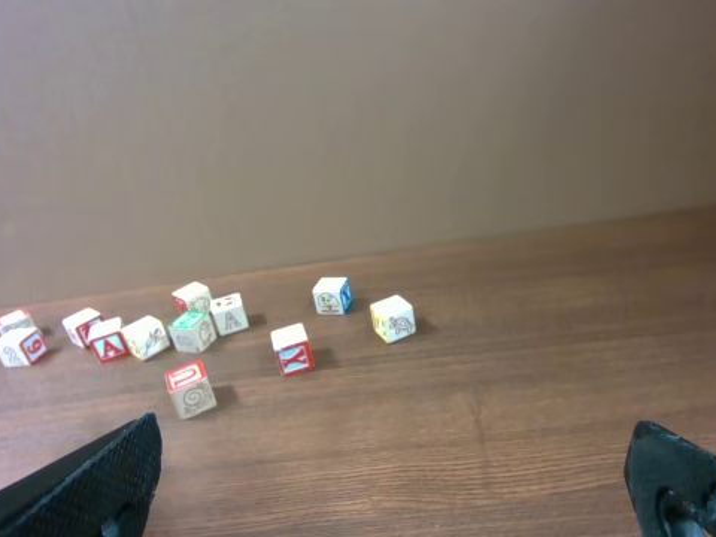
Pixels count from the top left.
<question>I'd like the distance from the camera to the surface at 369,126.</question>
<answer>57.3 centimetres</answer>
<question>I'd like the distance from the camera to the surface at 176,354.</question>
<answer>50.1 centimetres</answer>
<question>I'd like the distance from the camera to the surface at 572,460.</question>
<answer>29.8 centimetres</answer>
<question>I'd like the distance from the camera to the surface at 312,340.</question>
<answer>48.0 centimetres</answer>
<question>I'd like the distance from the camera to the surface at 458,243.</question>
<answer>62.8 centimetres</answer>
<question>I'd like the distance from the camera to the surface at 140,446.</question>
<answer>9.2 centimetres</answer>
